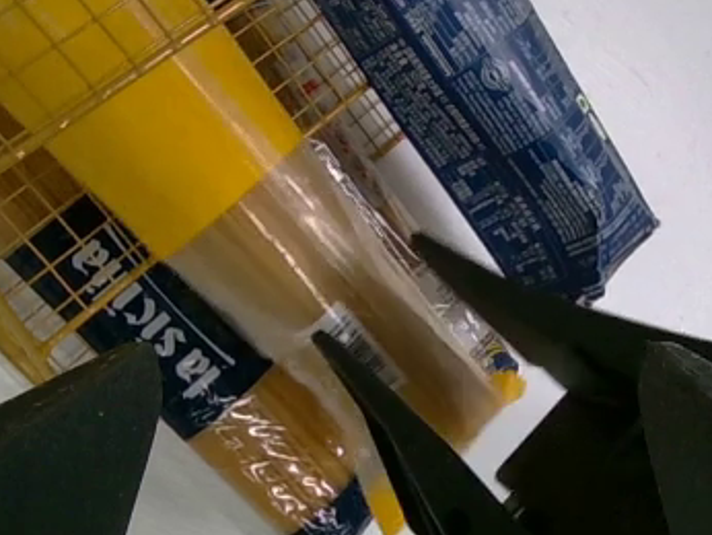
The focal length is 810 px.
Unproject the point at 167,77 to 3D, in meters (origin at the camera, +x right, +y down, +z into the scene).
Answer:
(-0.060, -0.061, 0.265)

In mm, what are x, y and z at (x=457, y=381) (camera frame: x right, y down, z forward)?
(41, 46, 324)

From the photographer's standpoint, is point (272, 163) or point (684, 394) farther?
point (272, 163)

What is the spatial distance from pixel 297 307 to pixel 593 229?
130mm

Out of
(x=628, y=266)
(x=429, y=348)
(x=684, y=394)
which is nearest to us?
(x=684, y=394)

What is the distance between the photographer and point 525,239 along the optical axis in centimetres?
35.0

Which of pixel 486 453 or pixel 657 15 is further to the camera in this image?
pixel 657 15

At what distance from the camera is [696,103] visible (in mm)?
532

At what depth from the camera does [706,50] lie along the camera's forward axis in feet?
1.777

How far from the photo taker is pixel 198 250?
27.8 centimetres

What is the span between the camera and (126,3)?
260 mm

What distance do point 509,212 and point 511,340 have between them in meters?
0.111

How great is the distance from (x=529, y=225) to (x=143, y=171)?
0.540ft

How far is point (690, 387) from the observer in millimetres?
118

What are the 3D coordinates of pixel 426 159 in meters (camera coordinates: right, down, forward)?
(0.031, -0.046, 0.345)

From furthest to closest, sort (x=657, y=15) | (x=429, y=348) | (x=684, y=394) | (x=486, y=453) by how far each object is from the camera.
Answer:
(x=657, y=15) → (x=486, y=453) → (x=429, y=348) → (x=684, y=394)

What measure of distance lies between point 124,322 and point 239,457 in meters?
0.076

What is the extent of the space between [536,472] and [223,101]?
157mm

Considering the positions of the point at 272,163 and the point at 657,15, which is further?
the point at 657,15

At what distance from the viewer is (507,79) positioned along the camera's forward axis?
0.311 m

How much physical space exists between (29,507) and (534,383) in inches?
14.63

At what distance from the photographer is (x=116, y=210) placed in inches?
10.71

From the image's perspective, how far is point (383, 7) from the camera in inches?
12.03
